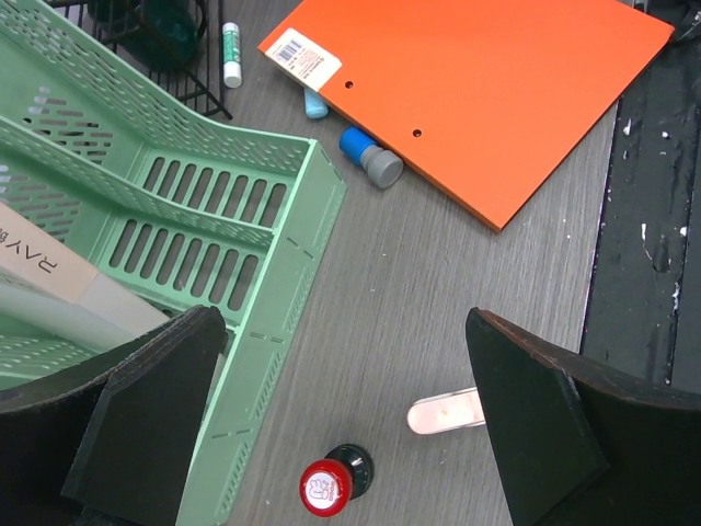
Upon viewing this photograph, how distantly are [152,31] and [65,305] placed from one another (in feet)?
0.893

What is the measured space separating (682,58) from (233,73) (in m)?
0.439

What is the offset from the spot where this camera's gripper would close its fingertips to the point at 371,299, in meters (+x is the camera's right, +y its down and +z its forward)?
(0.022, 0.013, 0.240)

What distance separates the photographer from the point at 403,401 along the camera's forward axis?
35.9 cm

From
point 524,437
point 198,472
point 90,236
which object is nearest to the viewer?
point 524,437

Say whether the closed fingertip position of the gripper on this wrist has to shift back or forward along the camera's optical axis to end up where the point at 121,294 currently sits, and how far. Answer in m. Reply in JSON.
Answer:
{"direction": "forward", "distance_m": 0.082}

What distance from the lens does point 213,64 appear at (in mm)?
516

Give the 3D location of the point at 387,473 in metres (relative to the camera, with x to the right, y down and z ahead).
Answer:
(0.029, 0.169, 0.347)

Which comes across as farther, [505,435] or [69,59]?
[69,59]

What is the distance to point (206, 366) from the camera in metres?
0.137

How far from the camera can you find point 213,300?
432 millimetres

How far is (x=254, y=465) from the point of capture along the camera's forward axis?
1.240 feet

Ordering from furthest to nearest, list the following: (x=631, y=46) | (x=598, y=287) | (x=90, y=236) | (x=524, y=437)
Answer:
(x=90, y=236), (x=631, y=46), (x=598, y=287), (x=524, y=437)

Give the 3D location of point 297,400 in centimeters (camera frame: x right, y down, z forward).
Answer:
(-4.8, 12.0, 38.3)

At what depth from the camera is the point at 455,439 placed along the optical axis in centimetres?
34.1

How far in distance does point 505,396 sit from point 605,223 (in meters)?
0.301

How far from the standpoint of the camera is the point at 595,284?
0.343 meters

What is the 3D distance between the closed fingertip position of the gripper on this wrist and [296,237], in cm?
21.2

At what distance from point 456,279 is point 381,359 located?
0.095 metres

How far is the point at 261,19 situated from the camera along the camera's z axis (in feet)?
1.706

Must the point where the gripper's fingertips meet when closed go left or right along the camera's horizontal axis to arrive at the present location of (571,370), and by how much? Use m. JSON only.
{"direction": "right", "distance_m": 0.049}

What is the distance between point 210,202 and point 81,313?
25.7 centimetres

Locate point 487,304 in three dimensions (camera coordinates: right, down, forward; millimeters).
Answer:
(115, 33, 362)

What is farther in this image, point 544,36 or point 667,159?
point 544,36

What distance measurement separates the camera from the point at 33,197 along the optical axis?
401mm

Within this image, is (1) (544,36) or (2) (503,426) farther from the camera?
(1) (544,36)

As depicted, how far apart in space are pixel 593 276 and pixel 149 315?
0.330 metres
